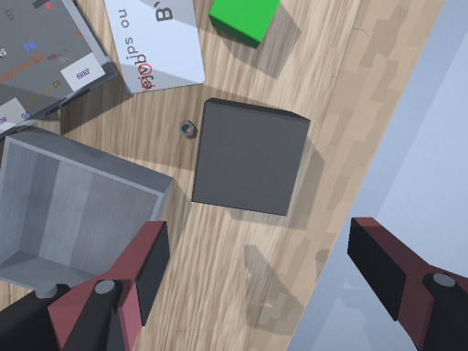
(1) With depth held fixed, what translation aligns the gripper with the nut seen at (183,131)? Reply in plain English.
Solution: Shift it 4.5 centimeters left and 3.0 centimeters up.
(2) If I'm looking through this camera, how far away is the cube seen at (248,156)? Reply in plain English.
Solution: The cube seen at (248,156) sits about 14.7 centimeters away.
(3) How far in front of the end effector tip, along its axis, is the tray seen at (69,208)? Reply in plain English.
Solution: It's 9.4 centimeters.
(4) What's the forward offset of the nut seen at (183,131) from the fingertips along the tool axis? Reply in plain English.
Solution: Looks like 9.3 centimeters.
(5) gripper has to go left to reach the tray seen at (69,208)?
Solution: Yep
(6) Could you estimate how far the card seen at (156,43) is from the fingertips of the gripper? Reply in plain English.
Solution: About 14.2 centimeters from the card seen at (156,43).
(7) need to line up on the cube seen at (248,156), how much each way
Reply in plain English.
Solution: 0.2 centimeters left and 2.4 centimeters up.
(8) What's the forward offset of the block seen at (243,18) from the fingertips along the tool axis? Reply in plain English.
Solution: Roughly 6.5 centimeters.
